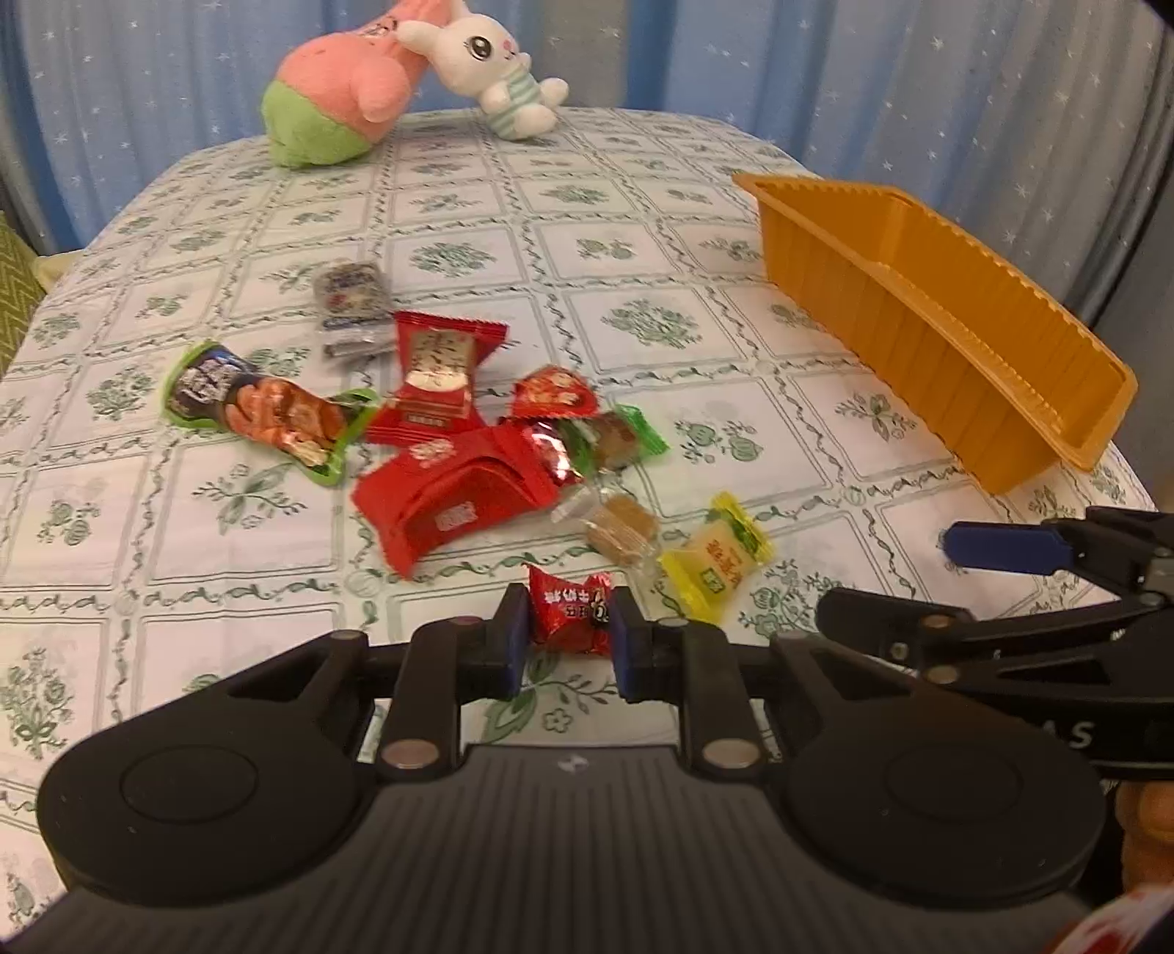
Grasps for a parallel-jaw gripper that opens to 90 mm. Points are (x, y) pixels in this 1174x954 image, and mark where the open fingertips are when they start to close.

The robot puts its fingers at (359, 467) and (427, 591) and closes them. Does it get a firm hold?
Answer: No

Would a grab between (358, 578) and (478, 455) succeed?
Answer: No

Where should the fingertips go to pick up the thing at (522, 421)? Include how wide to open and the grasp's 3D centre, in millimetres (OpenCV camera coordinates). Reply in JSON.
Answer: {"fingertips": [[394, 449], [476, 562]], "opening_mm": 59, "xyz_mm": [-49, 13, 188]}

